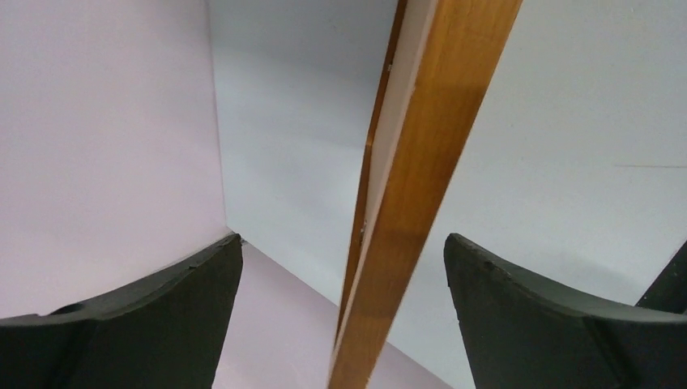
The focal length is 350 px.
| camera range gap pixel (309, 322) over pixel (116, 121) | 13 cm |
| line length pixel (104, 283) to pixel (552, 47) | 77 cm |
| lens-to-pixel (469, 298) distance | 12 cm |
